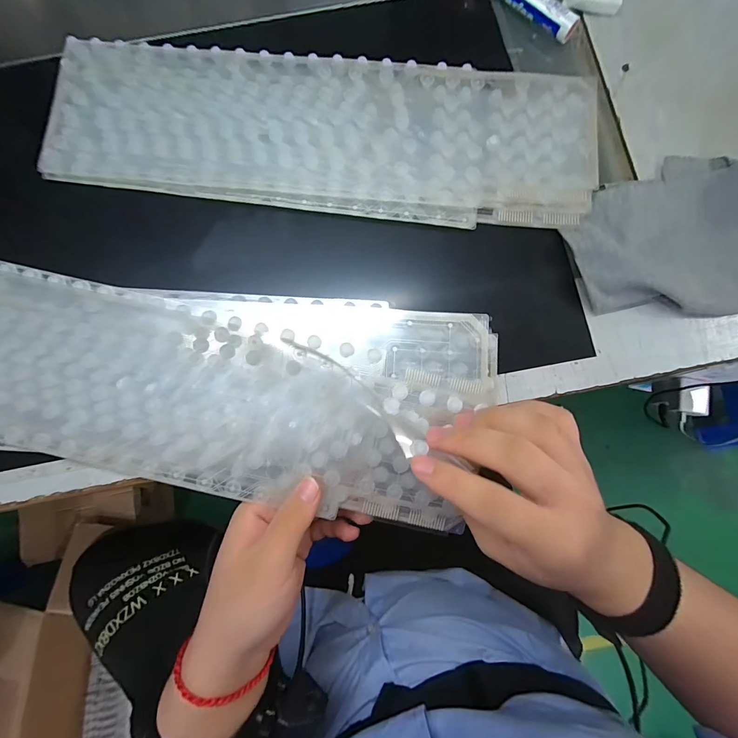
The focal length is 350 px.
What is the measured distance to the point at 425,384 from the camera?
0.790 ft

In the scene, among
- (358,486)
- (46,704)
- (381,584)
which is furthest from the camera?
(46,704)

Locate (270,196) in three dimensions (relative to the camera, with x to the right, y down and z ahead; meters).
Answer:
(-0.073, -0.128, 0.261)

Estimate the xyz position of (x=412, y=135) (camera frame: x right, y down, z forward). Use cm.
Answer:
(3.2, -17.5, 26.4)

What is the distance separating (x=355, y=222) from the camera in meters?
0.264

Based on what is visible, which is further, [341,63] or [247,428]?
[341,63]

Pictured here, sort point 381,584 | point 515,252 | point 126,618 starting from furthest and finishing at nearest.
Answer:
point 126,618
point 381,584
point 515,252

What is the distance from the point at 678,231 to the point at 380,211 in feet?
0.709

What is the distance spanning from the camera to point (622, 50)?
0.945ft

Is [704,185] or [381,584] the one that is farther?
[381,584]

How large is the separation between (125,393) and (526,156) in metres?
0.332

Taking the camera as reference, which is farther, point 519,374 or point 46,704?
point 46,704

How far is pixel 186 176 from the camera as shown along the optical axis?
0.861ft

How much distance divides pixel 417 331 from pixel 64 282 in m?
0.257

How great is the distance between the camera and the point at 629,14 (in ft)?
0.956

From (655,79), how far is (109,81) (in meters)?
0.437

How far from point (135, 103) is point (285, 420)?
274 millimetres

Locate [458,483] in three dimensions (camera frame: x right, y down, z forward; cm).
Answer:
(4.4, 5.6, 17.2)

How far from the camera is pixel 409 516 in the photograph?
0.234 meters

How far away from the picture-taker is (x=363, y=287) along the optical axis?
0.929 ft

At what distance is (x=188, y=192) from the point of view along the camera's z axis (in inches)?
10.34

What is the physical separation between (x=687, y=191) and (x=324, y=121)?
27.6 cm

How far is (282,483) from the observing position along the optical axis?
0.234 metres
